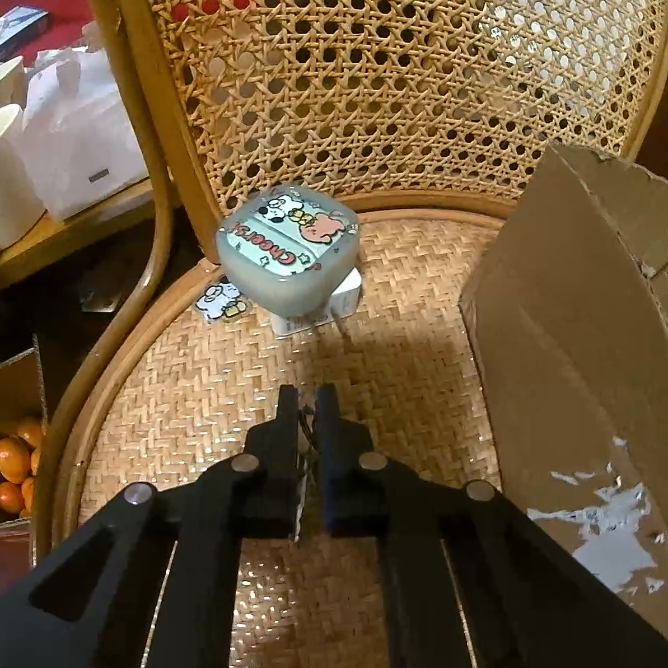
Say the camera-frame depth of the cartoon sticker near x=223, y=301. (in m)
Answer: 0.183 m
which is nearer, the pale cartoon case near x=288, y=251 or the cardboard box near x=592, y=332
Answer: the cardboard box
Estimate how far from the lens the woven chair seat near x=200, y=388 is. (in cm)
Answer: 15.8 cm
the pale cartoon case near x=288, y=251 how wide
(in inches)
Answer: 2.3 in
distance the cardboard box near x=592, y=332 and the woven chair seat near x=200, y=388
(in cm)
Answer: 16.5 cm
